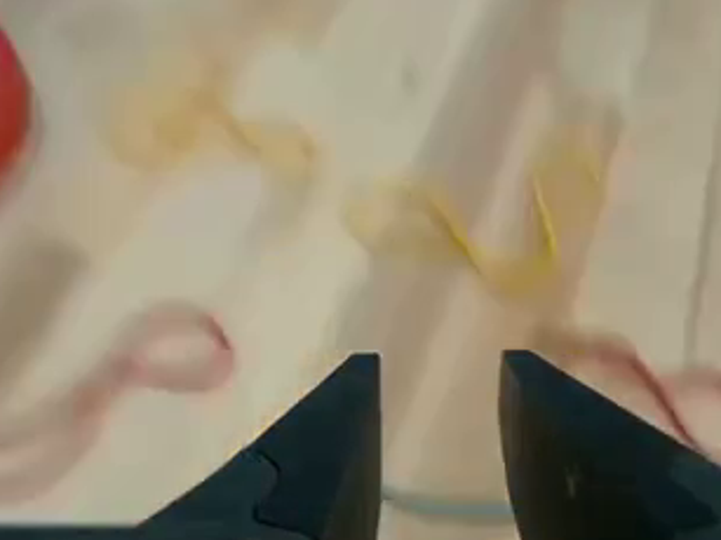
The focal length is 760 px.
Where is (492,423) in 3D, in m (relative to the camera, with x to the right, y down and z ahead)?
(0.046, 0.054, 0.266)

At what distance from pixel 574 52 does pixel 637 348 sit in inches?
6.74

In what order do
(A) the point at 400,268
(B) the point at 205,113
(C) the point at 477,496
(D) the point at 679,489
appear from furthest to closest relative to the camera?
(B) the point at 205,113
(A) the point at 400,268
(C) the point at 477,496
(D) the point at 679,489

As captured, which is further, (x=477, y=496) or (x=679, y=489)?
(x=477, y=496)

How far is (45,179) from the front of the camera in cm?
31.5

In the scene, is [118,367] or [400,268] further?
[400,268]

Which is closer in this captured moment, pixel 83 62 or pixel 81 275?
pixel 81 275

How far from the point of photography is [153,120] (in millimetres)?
338

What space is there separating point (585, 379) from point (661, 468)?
216 millimetres

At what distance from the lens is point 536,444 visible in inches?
3.51

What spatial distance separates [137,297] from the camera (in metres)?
0.29

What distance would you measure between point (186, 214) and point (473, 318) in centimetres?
12.2

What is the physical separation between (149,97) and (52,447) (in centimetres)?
16.5

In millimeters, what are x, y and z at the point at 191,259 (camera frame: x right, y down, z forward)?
(-66, -4, 298)

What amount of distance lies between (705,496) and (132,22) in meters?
0.37

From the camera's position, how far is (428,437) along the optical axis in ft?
0.86

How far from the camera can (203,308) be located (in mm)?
285

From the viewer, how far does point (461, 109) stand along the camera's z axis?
1.164ft

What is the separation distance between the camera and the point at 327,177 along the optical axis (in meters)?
0.33

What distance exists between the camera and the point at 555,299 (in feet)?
0.97

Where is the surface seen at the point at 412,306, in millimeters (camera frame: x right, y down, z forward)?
(20, 14, 292)

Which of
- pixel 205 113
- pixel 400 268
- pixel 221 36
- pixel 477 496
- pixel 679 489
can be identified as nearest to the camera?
pixel 679 489

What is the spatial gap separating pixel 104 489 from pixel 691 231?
251 mm
